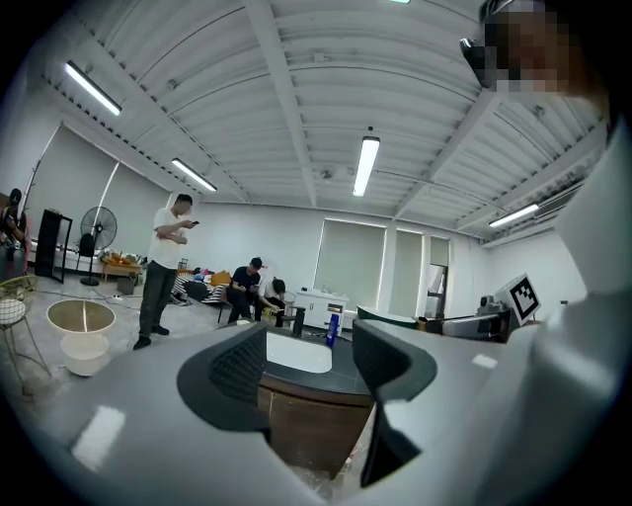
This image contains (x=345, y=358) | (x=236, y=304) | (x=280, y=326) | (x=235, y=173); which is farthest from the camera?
(x=235, y=173)

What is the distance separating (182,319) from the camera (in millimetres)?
1842

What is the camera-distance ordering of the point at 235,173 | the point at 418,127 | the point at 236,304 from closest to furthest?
the point at 418,127 < the point at 236,304 < the point at 235,173

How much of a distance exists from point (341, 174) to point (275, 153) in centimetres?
121.1

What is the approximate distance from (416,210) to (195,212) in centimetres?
660.4

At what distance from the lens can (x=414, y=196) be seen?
2355 millimetres

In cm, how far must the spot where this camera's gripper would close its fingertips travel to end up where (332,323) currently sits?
82.0

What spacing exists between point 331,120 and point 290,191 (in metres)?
2.114

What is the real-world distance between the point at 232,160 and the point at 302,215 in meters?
2.096

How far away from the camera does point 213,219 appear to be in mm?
4150

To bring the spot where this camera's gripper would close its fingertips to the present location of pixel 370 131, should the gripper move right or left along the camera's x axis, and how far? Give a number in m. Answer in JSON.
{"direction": "right", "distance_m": 0.714}

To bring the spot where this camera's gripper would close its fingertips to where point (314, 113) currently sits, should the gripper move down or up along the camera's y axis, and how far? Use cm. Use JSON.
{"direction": "up", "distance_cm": 170.3}

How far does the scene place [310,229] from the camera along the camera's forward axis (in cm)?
377.1

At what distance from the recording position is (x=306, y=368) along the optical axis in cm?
55.2

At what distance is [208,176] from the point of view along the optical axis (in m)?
3.025

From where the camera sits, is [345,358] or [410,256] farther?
[410,256]

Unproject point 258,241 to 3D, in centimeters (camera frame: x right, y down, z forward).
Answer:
(-149.1, -23.4, 384.8)

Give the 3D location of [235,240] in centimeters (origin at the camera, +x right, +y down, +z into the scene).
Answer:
(-221.5, -27.5, 392.8)

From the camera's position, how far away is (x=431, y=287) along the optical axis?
11.365 feet

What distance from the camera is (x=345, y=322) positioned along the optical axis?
308.5cm

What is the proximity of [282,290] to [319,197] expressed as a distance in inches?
92.29

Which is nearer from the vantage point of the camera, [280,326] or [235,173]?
[280,326]

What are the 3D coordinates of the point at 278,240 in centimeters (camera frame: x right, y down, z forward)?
(-90.5, -25.2, 379.3)

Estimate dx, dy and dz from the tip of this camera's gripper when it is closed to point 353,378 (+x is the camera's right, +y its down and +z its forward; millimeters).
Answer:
(154, 478, 387)

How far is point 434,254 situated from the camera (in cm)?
342.7

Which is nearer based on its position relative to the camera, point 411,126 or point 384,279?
point 411,126

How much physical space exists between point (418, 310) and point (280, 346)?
3.896m
